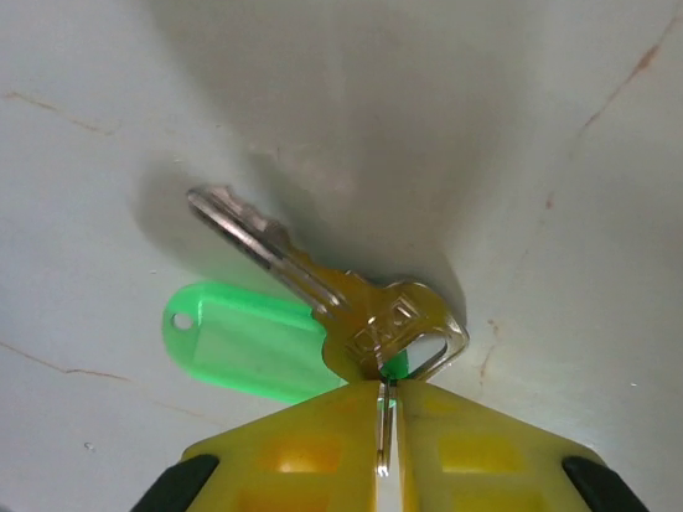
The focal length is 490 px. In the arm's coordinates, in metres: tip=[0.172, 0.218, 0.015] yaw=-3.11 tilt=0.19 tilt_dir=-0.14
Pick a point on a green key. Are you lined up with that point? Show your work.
Green key: at (381, 329)
Spot straight below the gripper: (394, 390)
Gap right in the picture ~ -0.001 m
Gap up in the picture ~ 0.018 m
Picture right, in the arm's axes = (cos(yaw), sin(yaw)) = (cos(-3.11), sin(-3.11)) = (-1.000, -0.032)
Picture up, in the arm's axes = (-sin(yaw), cos(yaw)) = (0.032, -1.000)
Move = gap right * picture right + gap up * picture up = -0.001 * (-1.000, -0.032) + 0.018 * (0.032, -1.000) = (0.002, -0.018) m
Target = tip + move = (0.172, 0.218) + (0.002, -0.018) = (0.174, 0.200) m
Length of the move = sqrt(0.002**2 + (-0.018)**2) = 0.018 m
Lined up (within 0.02 m)? 0.018 < 0.02, so yes
